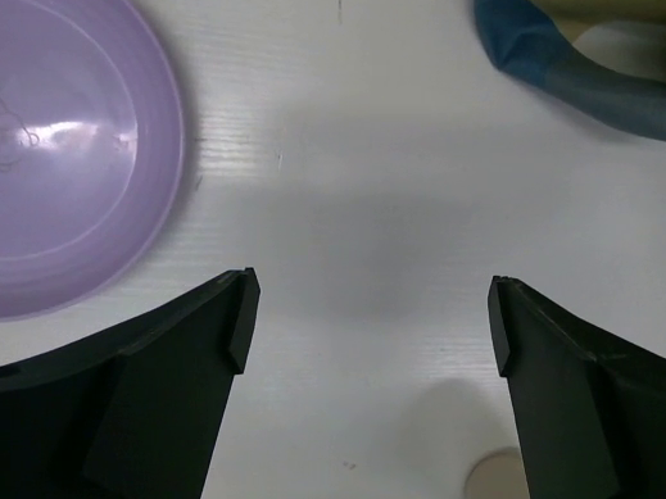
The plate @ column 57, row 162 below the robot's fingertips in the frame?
no
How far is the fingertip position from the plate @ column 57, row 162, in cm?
22.5
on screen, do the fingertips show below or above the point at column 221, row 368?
above
